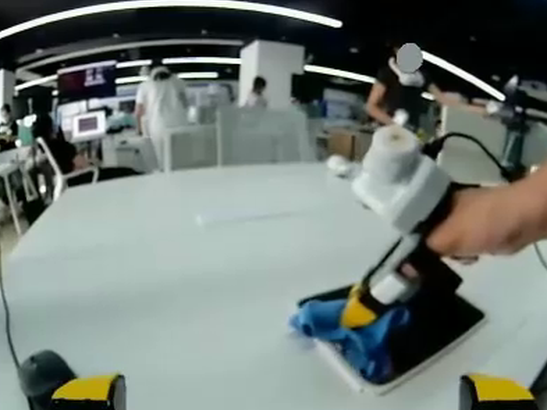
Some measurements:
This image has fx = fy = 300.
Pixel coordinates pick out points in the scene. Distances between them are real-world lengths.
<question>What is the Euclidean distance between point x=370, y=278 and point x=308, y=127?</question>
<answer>I get 123 centimetres.</answer>
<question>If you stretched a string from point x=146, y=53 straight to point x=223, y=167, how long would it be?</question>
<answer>Around 546 centimetres, point to point.</answer>
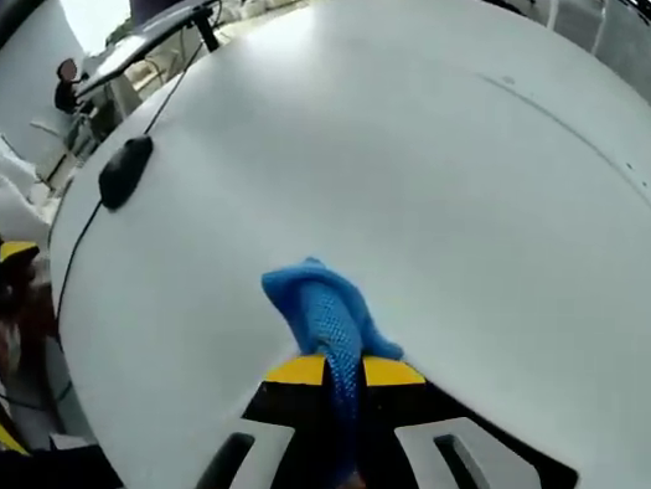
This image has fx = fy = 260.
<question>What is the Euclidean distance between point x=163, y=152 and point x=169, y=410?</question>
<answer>I get 27 centimetres.</answer>
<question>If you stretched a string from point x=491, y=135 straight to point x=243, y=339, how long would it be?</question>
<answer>Around 25 centimetres, point to point.</answer>
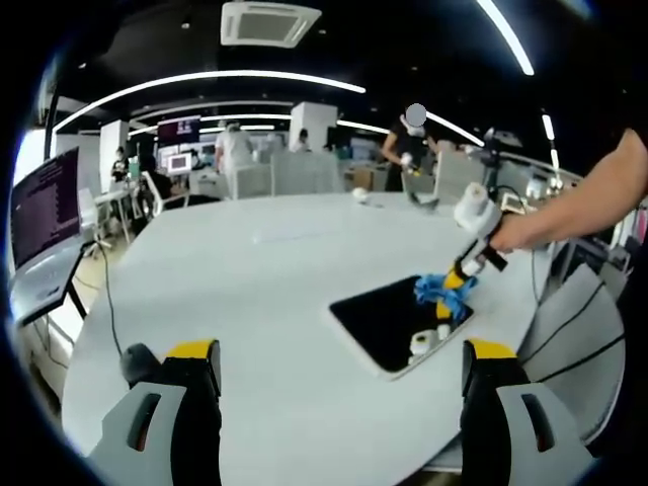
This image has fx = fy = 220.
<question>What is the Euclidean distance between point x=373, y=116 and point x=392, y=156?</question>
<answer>I get 461 centimetres.</answer>
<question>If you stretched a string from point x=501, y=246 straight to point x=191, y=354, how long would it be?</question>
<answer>Around 40 centimetres, point to point.</answer>
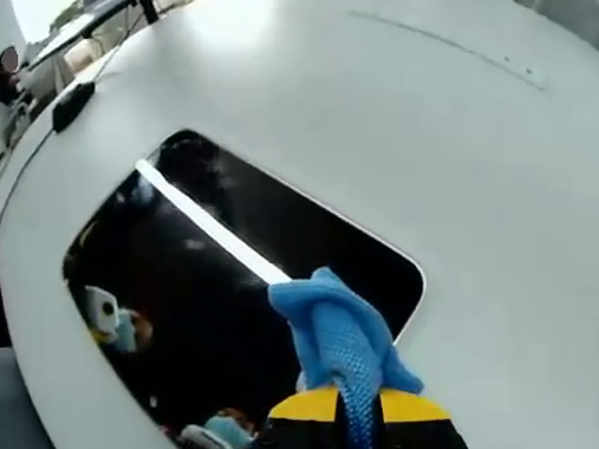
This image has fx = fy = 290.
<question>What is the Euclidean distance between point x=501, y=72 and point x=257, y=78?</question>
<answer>I get 27 centimetres.</answer>
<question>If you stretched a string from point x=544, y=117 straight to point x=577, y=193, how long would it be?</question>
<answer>Around 10 centimetres, point to point.</answer>
